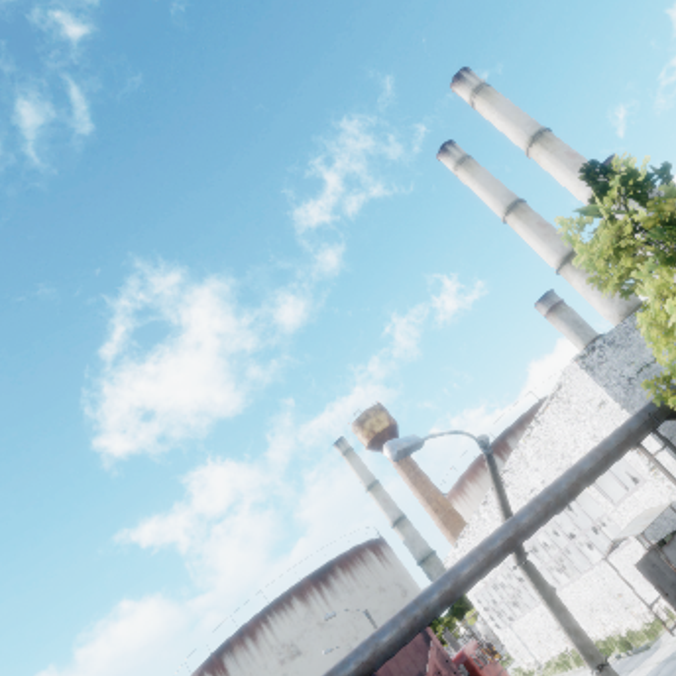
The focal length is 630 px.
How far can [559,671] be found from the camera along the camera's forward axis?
98.0 ft

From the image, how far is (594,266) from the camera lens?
1445 centimetres

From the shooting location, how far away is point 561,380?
20.4 metres

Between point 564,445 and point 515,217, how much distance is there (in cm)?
2961

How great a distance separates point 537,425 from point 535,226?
27802mm

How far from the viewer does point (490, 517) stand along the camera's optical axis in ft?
102

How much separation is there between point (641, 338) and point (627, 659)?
1142 centimetres

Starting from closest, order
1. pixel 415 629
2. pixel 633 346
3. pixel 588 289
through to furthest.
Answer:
pixel 415 629 < pixel 633 346 < pixel 588 289

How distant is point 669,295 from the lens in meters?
14.0

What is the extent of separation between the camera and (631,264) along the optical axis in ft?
46.9

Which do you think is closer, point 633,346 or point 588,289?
point 633,346

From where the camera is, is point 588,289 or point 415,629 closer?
point 415,629

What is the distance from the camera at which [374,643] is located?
13143 millimetres

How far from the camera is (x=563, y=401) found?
2096 cm

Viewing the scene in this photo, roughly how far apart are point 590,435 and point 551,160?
26911 mm

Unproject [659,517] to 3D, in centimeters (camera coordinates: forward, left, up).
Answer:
(1956, -1040, -574)

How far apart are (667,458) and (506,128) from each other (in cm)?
3215

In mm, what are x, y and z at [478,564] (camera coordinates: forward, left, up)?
(13945, -3189, -4997)

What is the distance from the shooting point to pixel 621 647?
22866 mm

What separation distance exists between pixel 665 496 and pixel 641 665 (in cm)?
564

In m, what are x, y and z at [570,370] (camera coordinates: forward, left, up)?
(19.73, -7.60, -1.01)

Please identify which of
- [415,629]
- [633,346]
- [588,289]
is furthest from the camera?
[588,289]
